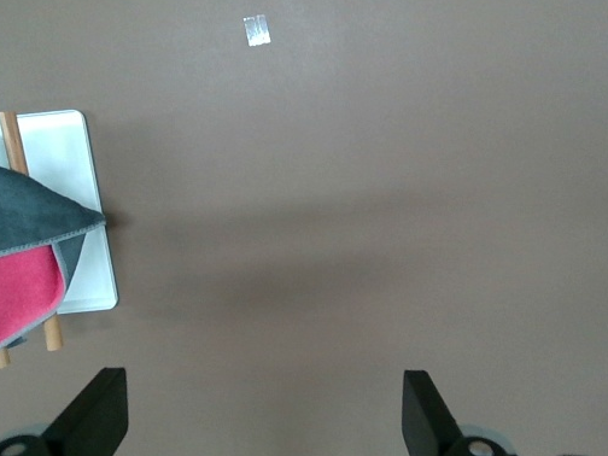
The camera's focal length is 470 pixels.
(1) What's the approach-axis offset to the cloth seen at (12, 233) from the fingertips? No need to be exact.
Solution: 11 inches.
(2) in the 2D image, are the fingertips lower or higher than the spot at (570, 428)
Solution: Higher.
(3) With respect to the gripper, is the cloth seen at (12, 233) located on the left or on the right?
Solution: Left.
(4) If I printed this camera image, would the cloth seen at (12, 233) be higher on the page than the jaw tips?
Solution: Yes.
